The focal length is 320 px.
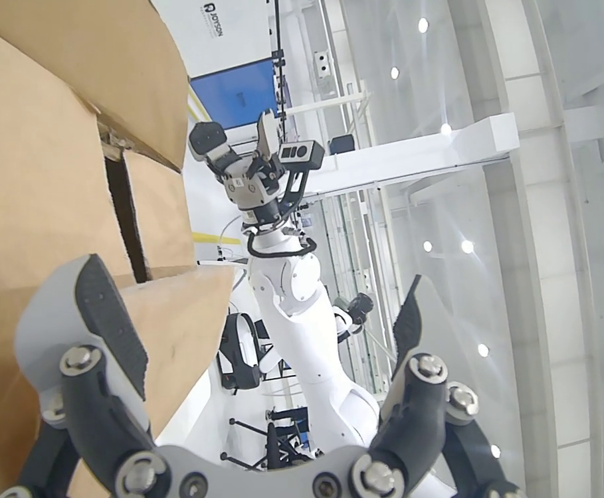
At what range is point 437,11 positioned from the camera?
26.017 ft

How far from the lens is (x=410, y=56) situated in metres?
8.77

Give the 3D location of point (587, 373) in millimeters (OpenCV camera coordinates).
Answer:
(4494, 1957, 5101)

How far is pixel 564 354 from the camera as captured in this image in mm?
5203

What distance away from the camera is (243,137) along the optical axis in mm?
4933

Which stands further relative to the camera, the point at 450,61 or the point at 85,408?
the point at 450,61

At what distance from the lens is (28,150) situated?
14.3cm

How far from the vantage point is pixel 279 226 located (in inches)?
17.31

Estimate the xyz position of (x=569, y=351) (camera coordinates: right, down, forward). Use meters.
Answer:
(4.232, 1.631, 5.213)

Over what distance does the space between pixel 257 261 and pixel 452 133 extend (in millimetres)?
8275

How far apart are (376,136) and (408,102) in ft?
3.91

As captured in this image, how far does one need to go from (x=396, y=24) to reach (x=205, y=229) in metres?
8.45

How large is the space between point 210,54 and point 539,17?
717.5cm

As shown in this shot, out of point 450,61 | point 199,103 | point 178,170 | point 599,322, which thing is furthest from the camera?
point 450,61

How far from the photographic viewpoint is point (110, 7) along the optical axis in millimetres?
215

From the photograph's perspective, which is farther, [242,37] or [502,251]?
[502,251]

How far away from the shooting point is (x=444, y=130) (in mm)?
8326

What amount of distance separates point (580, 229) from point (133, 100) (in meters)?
7.36

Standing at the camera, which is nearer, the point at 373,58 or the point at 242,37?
the point at 242,37

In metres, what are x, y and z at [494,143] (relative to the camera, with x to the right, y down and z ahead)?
(3.779, -2.073, 6.700)

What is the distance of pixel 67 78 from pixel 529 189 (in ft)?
24.71

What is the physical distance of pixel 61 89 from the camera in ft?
0.58

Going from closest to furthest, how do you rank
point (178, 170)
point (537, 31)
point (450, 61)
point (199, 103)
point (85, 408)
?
point (85, 408) < point (178, 170) < point (199, 103) < point (537, 31) < point (450, 61)
